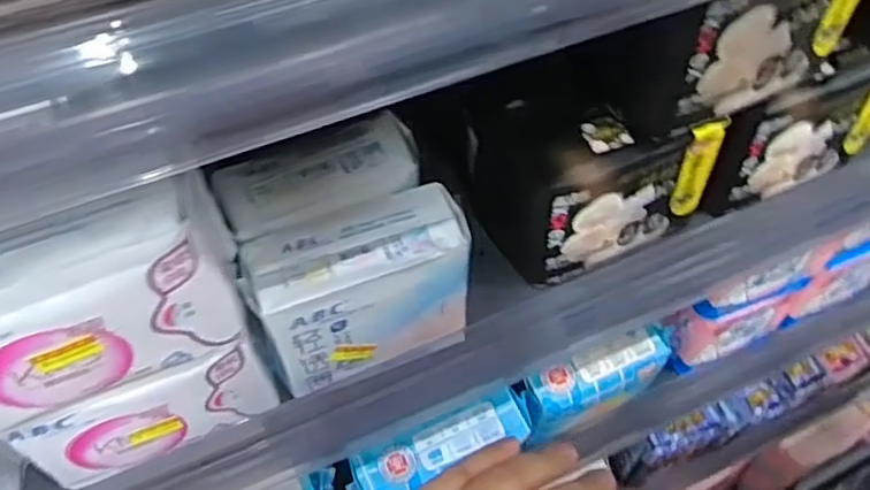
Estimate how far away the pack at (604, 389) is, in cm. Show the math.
Edges: (528, 412), (671, 348)
Real size ≈ 12.0 cm
Size in the image = √((671 - 528)² + (412 - 348)²) = 157 px
Focal length ≈ 740 px
Depth = focal length · real size / size in the image = 740 · 12.0 / 157 = 56.6 cm
